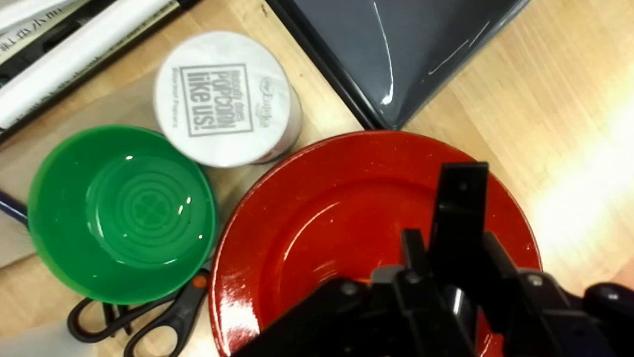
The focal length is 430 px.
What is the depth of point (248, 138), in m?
0.254
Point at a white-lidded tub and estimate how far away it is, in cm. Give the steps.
Pixel: (224, 100)
Edges: (190, 38), (255, 163)
Size in pixels = √((255 − 190)² + (163 − 38)²) = 141 px
Physical size ≈ 7.8 cm
Distance from the camera = focal length × physical size ÷ size in pixels = 430 × 7.8 ÷ 141 = 23.8 cm
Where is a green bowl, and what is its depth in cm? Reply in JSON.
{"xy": [121, 215], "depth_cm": 32.4}
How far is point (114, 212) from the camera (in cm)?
32.3
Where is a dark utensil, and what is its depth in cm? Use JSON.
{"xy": [463, 192], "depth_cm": 15.6}
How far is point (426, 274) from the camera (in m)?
0.128
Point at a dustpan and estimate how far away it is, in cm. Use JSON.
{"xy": [401, 47], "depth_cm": 33.3}
